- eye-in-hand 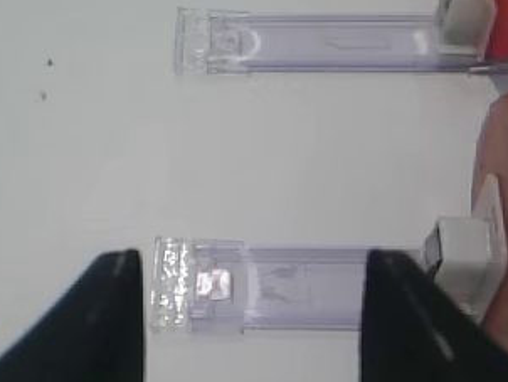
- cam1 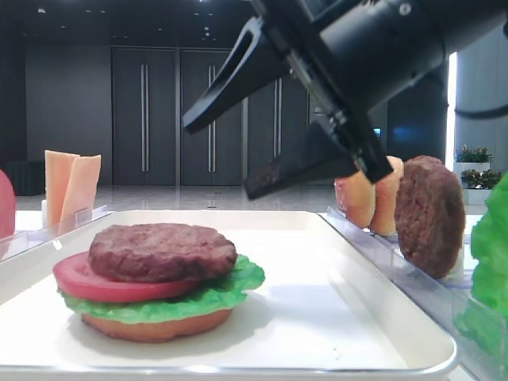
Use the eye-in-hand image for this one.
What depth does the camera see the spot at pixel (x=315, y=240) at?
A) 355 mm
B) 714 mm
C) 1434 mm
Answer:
A) 355 mm
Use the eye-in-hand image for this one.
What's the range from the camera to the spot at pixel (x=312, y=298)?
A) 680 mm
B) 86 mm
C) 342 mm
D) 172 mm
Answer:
C) 342 mm
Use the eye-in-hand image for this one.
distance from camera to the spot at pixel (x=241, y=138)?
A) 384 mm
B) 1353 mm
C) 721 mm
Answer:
A) 384 mm
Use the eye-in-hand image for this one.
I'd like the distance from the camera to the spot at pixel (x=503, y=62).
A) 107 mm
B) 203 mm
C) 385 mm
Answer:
C) 385 mm
